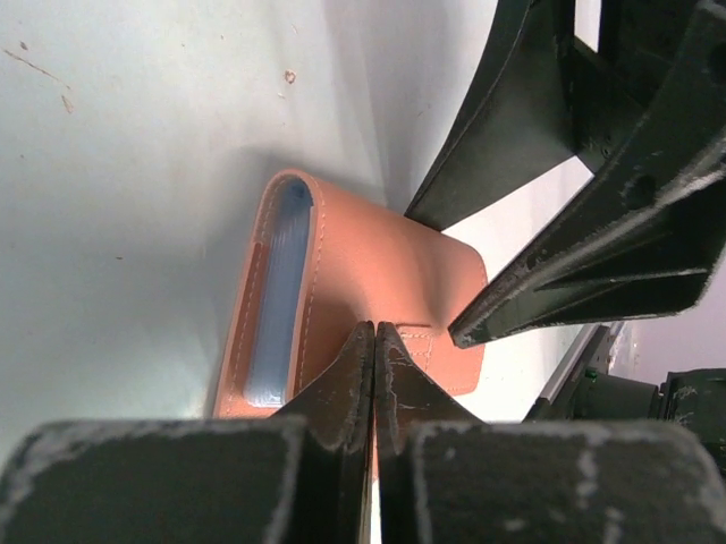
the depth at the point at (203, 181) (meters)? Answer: around 0.131 m
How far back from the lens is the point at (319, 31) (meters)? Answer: around 0.158 m
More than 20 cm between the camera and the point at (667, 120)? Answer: nope
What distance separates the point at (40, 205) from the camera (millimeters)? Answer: around 103 mm
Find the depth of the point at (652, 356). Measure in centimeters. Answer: around 70.4 cm
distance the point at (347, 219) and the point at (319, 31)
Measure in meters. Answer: around 0.065 m
